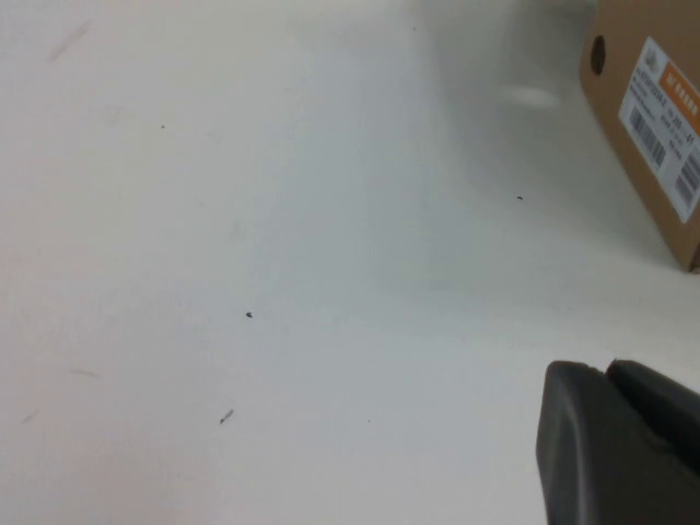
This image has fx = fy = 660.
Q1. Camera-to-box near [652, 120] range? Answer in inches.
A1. ~15.2 inches

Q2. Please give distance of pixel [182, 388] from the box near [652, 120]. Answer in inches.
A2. ~11.9 inches

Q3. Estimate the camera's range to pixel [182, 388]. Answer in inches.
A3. ~10.2 inches

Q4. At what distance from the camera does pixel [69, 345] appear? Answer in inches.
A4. ~10.6 inches

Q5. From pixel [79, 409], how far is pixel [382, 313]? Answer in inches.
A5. ~5.2 inches

